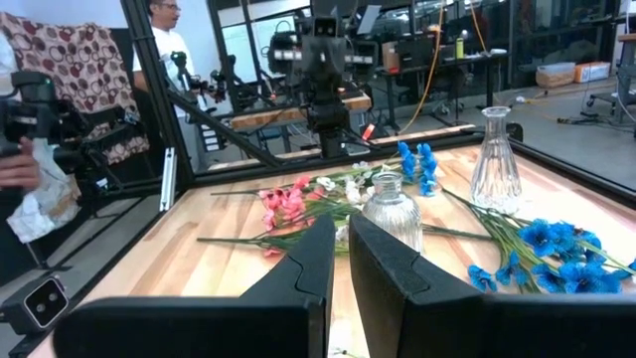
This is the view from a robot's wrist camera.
The gripper needs to line up with the vase located at <495, 183>; what side-to-side move does that take?
1) 21.3 cm to the left
2) 21.3 cm to the right

2

If I'm looking through this camera, how far away is the vase located at <495, 183>?
1) 67.0 cm
2) 39.4 cm

2

